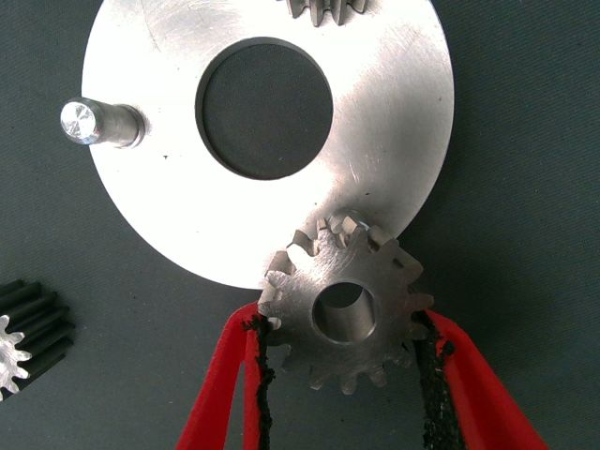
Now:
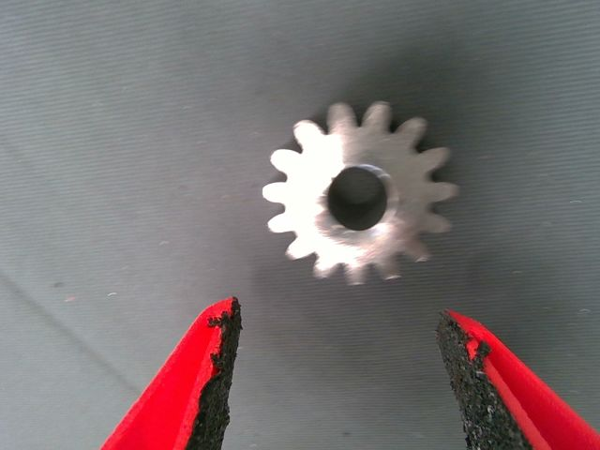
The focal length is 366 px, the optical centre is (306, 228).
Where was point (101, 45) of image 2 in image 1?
out of view
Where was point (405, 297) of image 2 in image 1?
[92, 389]
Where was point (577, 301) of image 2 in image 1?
[195, 362]
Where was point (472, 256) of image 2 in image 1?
[116, 352]
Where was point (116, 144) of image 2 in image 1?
out of view
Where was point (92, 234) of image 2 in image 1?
out of view
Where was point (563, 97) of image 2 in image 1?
[112, 248]
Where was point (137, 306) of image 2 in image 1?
out of view
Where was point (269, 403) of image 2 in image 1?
out of view
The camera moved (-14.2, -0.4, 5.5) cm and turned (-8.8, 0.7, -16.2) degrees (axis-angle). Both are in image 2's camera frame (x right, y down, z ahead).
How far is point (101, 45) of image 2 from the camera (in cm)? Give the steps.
In image 1: out of view, so can't triangulate
Estimated depth: about 9.8 cm
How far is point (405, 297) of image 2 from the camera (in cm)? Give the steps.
In image 1: (92, 389)
Lens distortion: small
Without the rotation = (92, 389) rotated by (8.8, -0.7, 16.2) degrees = (67, 264)
Disparity in x = 67 - 405 = -338 px
Pixels from centre = 67 - 306 = -239 px
Depth = (focal length * move right - pixels from centre * move ahead) / disparity = (366 * (-14.2) - (-239) * 5.5) / (-338) = (-5197.2 - (-1314.5)) / (-338) = -3882.7 / (-338) = 11.5 cm
